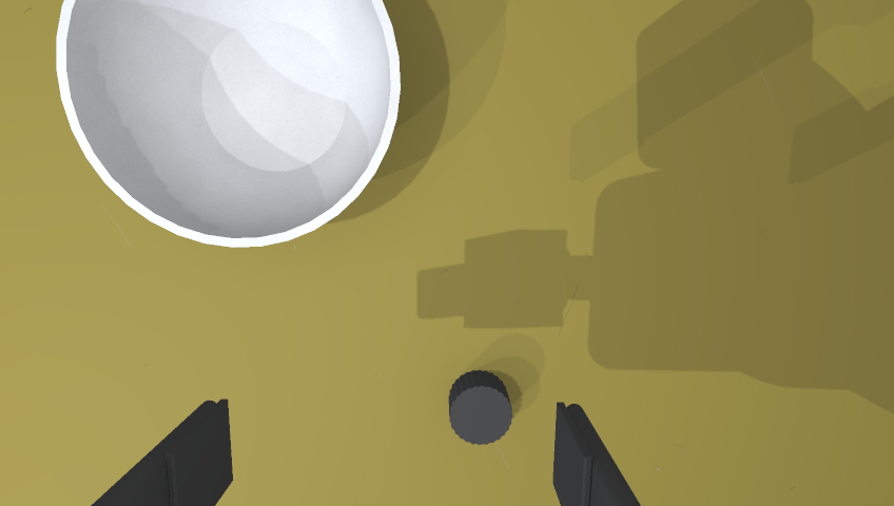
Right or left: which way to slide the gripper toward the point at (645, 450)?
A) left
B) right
B) right

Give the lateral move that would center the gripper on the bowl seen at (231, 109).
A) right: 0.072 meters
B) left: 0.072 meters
B) left: 0.072 meters

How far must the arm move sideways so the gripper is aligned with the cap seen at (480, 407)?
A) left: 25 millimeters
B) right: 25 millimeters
B) right: 25 millimeters

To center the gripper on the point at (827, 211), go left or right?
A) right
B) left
A) right

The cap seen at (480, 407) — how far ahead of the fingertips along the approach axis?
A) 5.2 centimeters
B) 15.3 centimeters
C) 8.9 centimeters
C) 8.9 centimeters

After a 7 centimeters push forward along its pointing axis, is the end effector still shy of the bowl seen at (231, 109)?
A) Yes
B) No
A) Yes

